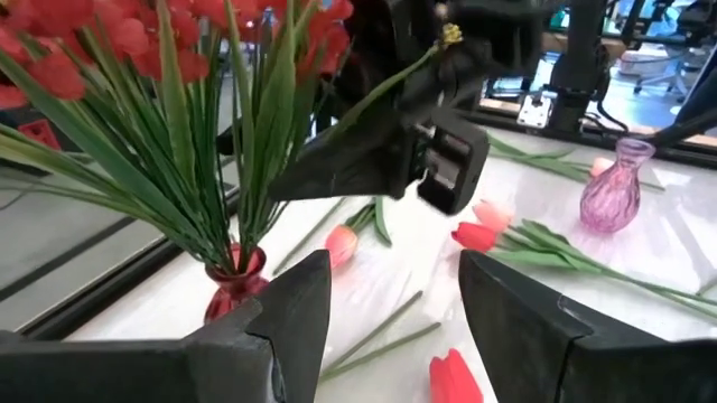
Q1. Figure out the three-component gripper-frame offset to the red tulip at <454, 386>. Answer in cm.
A1. right by 5.3; down by 14.6; forward by 9.4

Q2. distance from fingertips to the pink tulip at <494, 216> (cm)? Digits only.
A2. 34.8

Q3. Teleop check — nudging the hand 20 cm forward, would it still be short of the pink vase at <611, 194>? True or false?
A3. true

